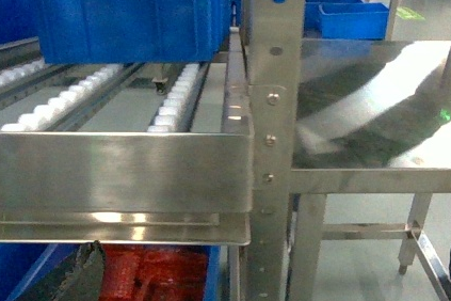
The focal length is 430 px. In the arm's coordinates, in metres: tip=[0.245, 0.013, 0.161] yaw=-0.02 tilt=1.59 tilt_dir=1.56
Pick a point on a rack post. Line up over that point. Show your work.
Rack post: at (270, 164)
Spot straight below the gripper: below the image
Offset right in the image ≈ 0.024 m
Offset up in the image ≈ 0.339 m
Image right, in the arm's axes = (cos(yaw), sin(yaw)) = (cos(-0.02), sin(-0.02)) = (1.000, -0.020)
Image up, in the arm's axes = (-sin(yaw), cos(yaw)) = (0.020, 1.000)
Move = offset right × image right + offset up × image up = 0.024 × (1.000, -0.020) + 0.339 × (0.020, 1.000) = (0.031, 0.339) m
Goal = tip + move = (0.245, 0.013) + (0.031, 0.339) = (0.276, 0.352) m
Distance to move = √(0.031² + 0.339²) = 0.340 m
Already lined up (within 0.02 m)? 0.340 ≥ 0.02, so no
